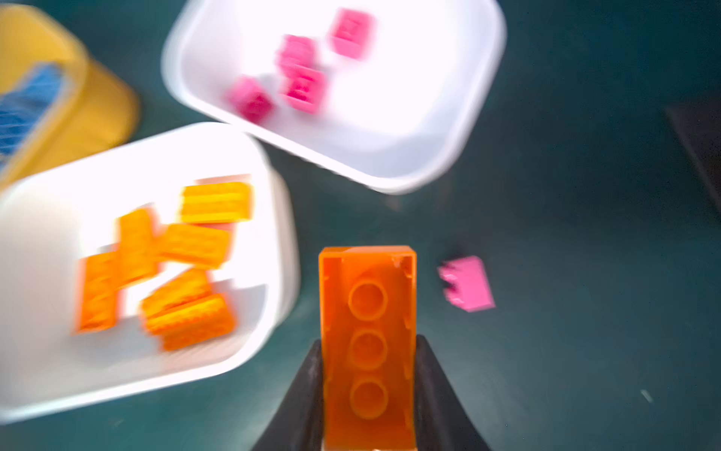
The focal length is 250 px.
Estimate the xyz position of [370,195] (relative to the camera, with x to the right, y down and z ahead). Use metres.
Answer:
(0.008, -0.011, 0.229)

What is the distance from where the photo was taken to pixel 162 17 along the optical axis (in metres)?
0.30

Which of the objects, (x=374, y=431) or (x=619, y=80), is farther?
(x=619, y=80)

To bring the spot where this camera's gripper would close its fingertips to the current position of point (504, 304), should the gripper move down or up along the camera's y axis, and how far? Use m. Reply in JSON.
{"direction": "down", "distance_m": 0.021}

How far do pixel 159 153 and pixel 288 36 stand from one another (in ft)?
0.51

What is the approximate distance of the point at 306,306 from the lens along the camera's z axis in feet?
0.72

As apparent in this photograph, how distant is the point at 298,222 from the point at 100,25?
0.36m

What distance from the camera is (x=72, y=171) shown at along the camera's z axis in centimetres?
21.5

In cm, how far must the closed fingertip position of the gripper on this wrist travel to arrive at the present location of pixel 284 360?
15.4

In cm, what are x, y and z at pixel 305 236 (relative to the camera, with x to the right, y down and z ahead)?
(-5.1, 2.3, 23.0)

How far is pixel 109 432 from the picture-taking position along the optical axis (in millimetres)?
223

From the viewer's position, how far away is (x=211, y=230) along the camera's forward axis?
23.0 centimetres

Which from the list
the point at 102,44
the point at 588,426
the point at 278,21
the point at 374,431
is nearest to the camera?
the point at 374,431

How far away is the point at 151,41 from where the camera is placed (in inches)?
11.78

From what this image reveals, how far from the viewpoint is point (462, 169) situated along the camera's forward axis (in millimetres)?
225

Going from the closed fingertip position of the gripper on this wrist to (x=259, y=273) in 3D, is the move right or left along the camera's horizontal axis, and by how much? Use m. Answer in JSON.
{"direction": "left", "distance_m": 0.092}

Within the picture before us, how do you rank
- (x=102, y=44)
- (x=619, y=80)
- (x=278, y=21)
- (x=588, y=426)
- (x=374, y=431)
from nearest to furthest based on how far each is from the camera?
(x=374, y=431) < (x=588, y=426) < (x=619, y=80) < (x=278, y=21) < (x=102, y=44)

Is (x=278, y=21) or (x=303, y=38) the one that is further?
(x=278, y=21)

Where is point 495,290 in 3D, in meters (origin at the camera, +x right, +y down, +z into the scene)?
(0.108, 0.062, 0.204)

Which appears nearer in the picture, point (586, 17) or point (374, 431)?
point (374, 431)

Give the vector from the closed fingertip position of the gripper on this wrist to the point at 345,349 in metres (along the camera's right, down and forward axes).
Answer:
(-0.004, -0.007, -0.011)

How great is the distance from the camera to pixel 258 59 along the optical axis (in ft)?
0.89

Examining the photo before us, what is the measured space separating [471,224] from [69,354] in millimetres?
370

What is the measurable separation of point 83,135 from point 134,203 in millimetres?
72

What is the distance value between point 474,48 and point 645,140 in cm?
16.8

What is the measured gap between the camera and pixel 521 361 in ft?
0.63

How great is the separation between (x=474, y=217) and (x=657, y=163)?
152 mm
